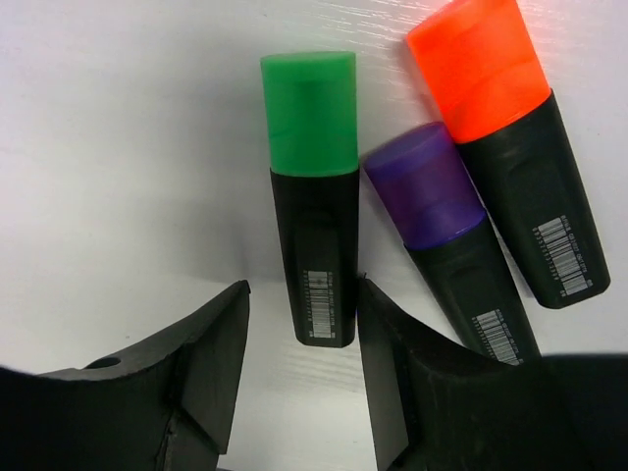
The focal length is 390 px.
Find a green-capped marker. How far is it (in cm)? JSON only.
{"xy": [308, 85], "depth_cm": 10.0}
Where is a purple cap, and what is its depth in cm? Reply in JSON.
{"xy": [417, 174], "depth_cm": 11.0}
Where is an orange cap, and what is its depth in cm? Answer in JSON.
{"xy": [472, 49], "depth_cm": 9.4}
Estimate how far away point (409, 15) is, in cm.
10.4
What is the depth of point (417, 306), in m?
0.152
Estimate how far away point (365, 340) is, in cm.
12.5
